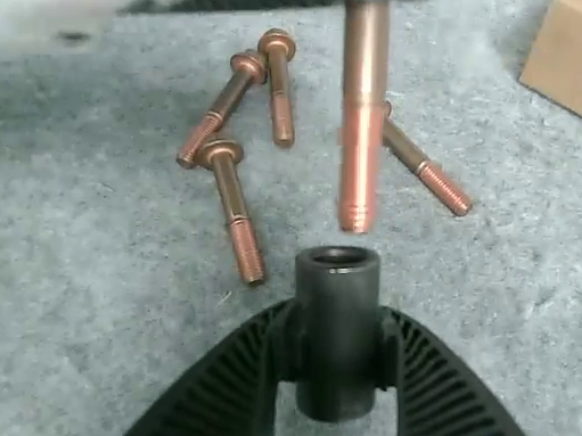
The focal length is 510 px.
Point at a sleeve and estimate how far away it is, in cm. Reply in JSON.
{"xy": [337, 276], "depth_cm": 10.9}
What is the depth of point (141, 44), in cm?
28.4
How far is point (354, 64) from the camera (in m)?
0.109
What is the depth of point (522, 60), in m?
0.305
